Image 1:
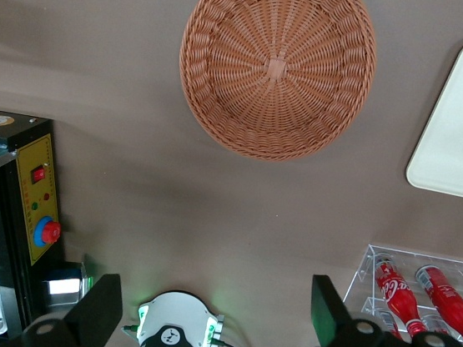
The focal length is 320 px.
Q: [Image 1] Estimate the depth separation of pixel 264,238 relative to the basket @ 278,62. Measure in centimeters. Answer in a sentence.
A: Along the optical axis, pixel 264,238 is offset behind the basket @ 278,62 by 14.6 cm.
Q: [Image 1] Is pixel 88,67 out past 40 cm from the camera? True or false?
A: True
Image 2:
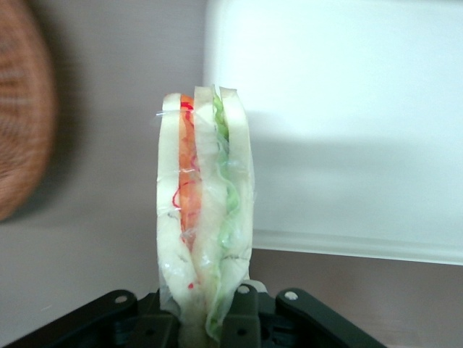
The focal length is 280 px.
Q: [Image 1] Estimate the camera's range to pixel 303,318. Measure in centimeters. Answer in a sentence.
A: Relative to the camera, pixel 303,318 sits at a depth of 75.7 cm.
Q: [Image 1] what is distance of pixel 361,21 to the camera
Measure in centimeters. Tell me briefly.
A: By my estimate, pixel 361,21 is 45.5 cm from the camera.
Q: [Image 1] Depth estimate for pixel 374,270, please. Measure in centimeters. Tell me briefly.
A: The camera's distance to pixel 374,270 comes out to 66.0 cm.
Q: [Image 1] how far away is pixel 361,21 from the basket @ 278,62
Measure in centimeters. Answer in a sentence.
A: The direct distance between the basket @ 278,62 and pixel 361,21 works out to 13.7 cm.
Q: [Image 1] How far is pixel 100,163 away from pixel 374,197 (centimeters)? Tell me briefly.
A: The Euclidean distance from pixel 100,163 to pixel 374,197 measures 53.5 cm.
